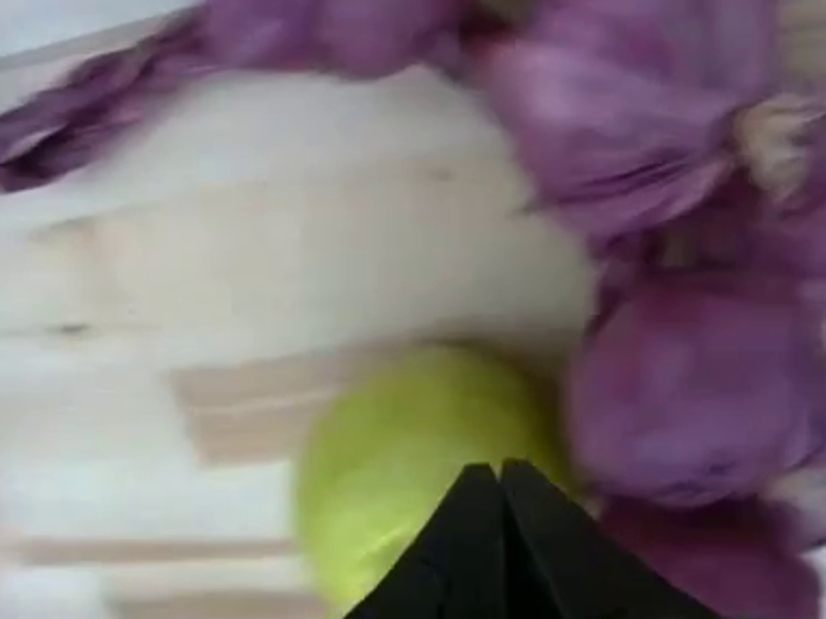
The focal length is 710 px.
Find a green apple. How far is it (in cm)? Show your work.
Location: (447, 413)
Edge pixels: (298, 528), (542, 386)
Span in pixels = sqrt((542 - 298)^2 + (528 - 386)^2) = 282 px
Physical span: about 7.0 cm
Depth = focal length * physical span / span in pixels = 710 * 7.0 / 282 = 17.6 cm
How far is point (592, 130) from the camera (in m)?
0.131
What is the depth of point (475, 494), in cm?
9.2
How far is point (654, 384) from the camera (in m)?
0.136
